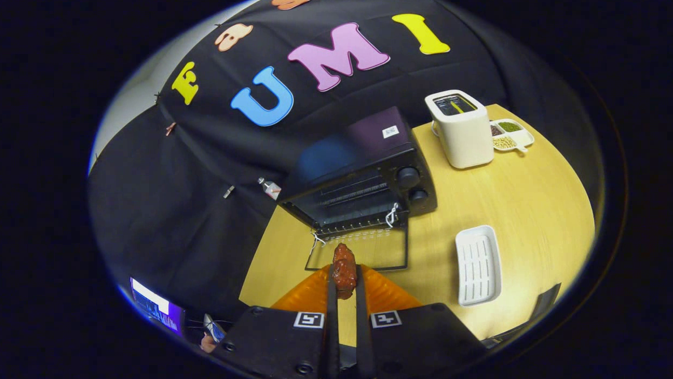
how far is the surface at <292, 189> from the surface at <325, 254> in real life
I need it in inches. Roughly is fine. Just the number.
8
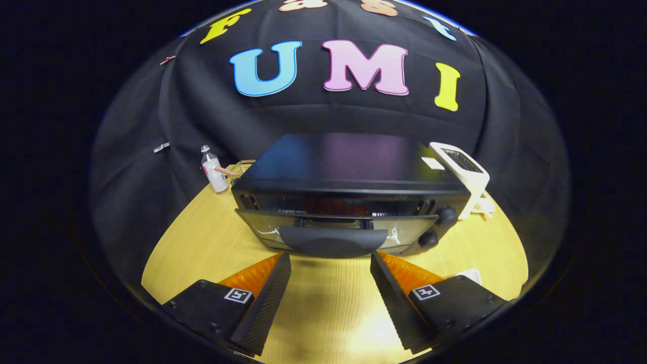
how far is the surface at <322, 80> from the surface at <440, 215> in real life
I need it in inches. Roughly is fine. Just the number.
25
